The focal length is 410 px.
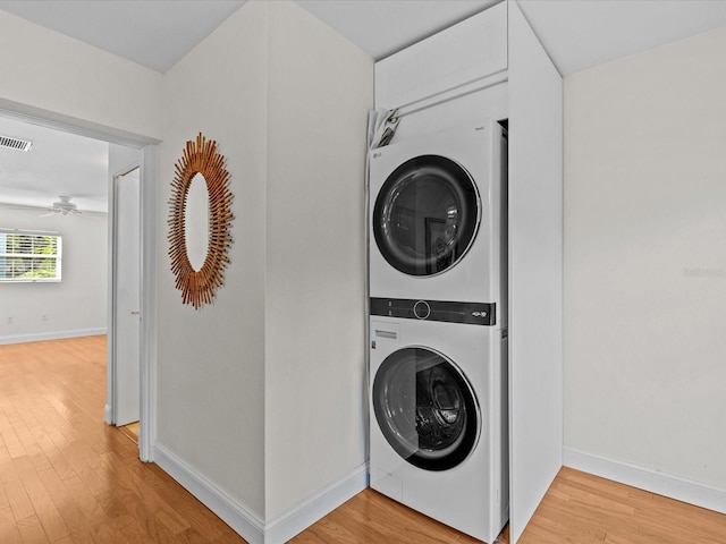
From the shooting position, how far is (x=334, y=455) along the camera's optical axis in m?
2.00

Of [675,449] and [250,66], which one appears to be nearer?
[250,66]

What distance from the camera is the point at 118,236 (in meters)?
3.12

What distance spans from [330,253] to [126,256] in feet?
6.70

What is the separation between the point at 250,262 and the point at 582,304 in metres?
1.91

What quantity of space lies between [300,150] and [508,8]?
1072 mm

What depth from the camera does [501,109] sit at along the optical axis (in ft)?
5.84

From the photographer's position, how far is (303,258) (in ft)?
6.06

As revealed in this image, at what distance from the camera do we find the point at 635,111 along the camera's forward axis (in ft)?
7.32

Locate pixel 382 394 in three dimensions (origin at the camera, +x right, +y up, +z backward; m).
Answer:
(0.10, -0.63, -2.06)

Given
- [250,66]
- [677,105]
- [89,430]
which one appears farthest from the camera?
[89,430]

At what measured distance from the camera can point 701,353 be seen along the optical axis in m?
2.06

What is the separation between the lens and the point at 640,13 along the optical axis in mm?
1869

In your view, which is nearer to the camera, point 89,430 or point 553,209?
point 553,209

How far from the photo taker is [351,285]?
6.91 feet

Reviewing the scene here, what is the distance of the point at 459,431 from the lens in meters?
1.81

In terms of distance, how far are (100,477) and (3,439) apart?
1138 mm

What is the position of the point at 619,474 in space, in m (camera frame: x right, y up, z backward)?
(1.43, -1.12, -2.26)

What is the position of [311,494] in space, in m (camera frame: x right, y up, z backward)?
(-0.24, -1.03, -1.88)

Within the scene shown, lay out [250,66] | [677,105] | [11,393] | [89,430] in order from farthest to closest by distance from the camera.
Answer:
[11,393], [89,430], [677,105], [250,66]

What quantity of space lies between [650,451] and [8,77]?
3.69 meters

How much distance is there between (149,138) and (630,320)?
2942mm

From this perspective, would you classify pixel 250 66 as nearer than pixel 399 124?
Yes
